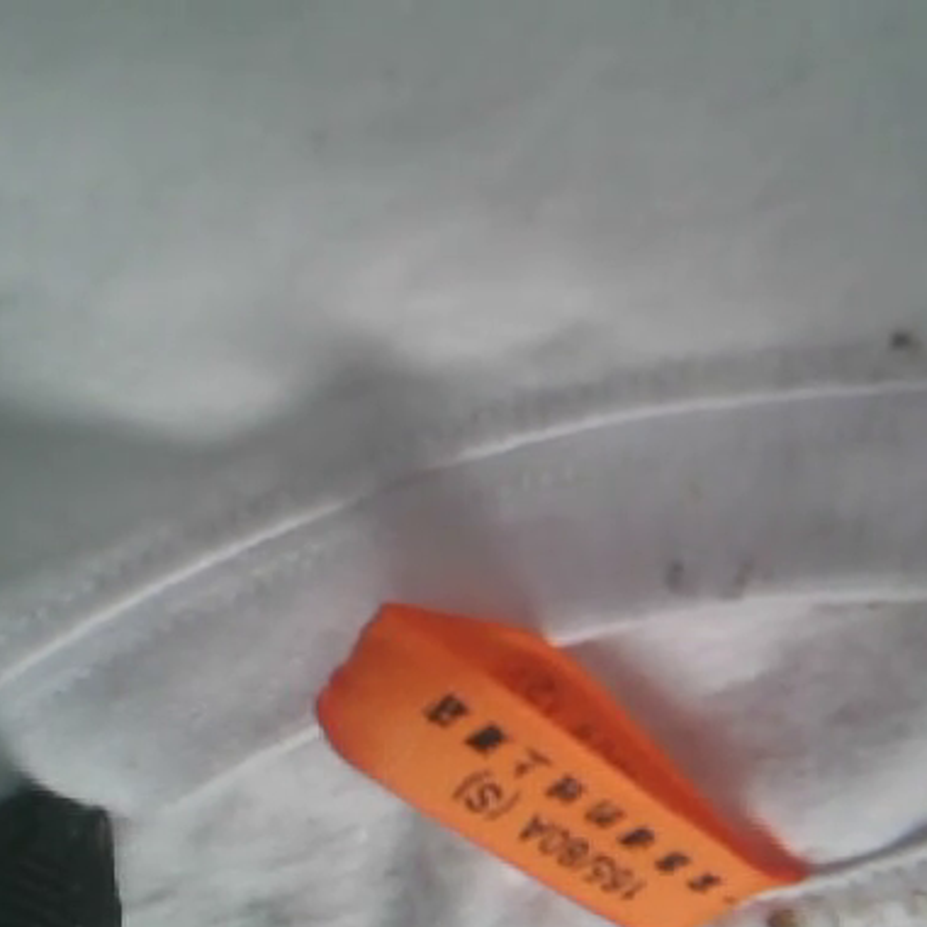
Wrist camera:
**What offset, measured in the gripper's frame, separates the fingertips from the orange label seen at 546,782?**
left by 0.003m / up by 0.016m / back by 0.012m

